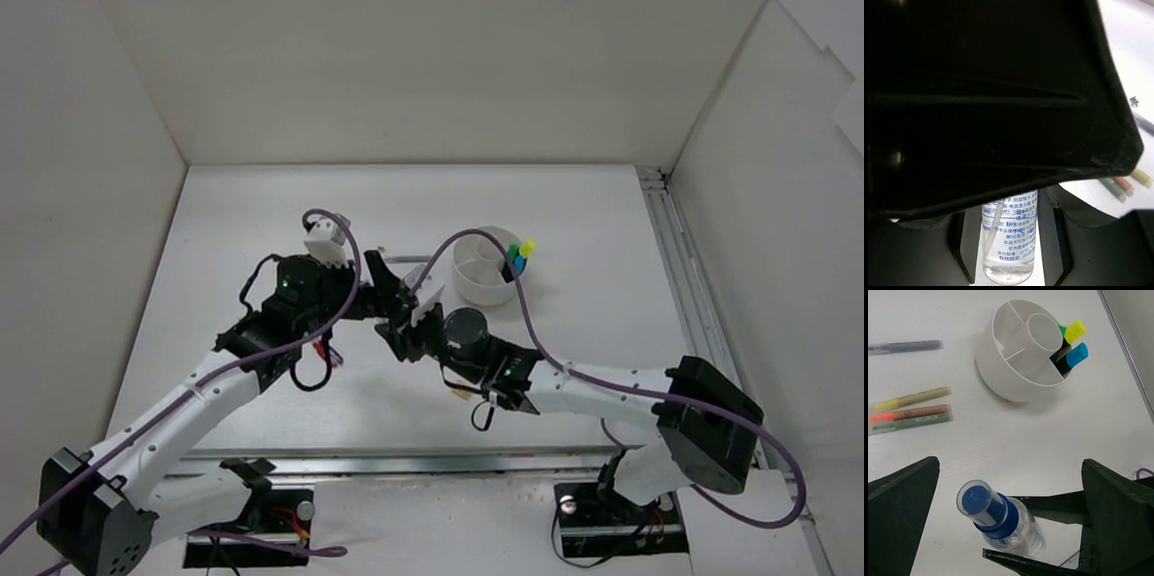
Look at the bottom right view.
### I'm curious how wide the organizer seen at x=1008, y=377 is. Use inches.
5.3 in

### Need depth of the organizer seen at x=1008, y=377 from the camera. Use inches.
13.5 in

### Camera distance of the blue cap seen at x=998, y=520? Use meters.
0.136 m

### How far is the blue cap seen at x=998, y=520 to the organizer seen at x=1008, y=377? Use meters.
0.246 m

